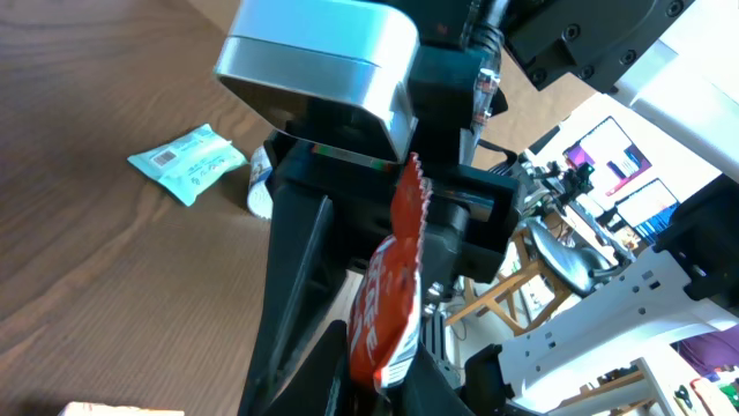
Compute the depth of point (136, 213) in camera coordinates. Answer in cm. Tell me briefly.
Maybe 40.1 centimeters.

Of the two, point (635, 80) and point (71, 126), which one is farther back? Answer in a sentence.
It's point (71, 126).

Compute the depth of point (546, 186) in camera coordinates. Answer in cm. Answer in a sentence.
It's 227.5 centimeters away.

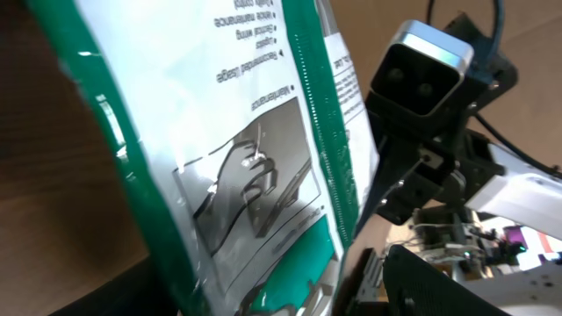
Compute the depth of point (126, 262) in camera coordinates. Answer in cm. Tell me briefly.
Maybe 29.2 centimeters.

Of the two, point (39, 57) and point (3, 221), which one is farther back? Answer in a sentence.
It's point (39, 57).

Compute the depth of point (493, 289) in camera coordinates. Answer in cm. Answer in a sentence.
It's 38.3 centimeters away.

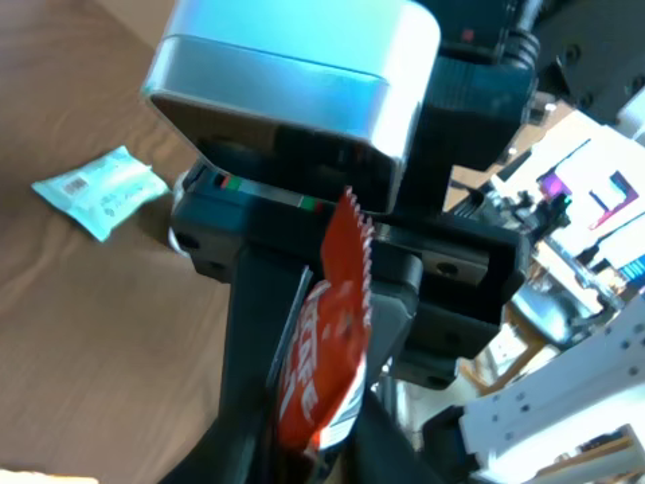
Compute the depth of point (321, 347) in camera coordinates. Answer in cm. Tell me briefly.
Maybe 7.6 centimeters.

Of the two, point (378, 100) and point (2, 258), which one is farther back? Answer in a sentence.
It's point (2, 258).

Compute the depth of point (411, 104) in camera coordinates. Answer in cm. Answer in a sentence.
It's 6.5 centimeters away.

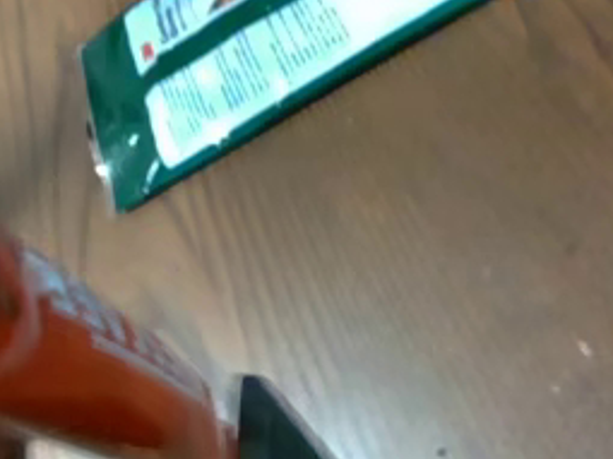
Compute the depth of point (94, 135) in camera coordinates. Answer in cm. Tell me briefly.
Maybe 45.2 centimeters.

Of the two, point (162, 159) and point (296, 383), which one is farther back? Answer in a sentence.
It's point (162, 159).

Compute the depth of point (306, 44) in camera coordinates. Answer in cm. Answer in a sentence.
It's 40.2 centimeters away.

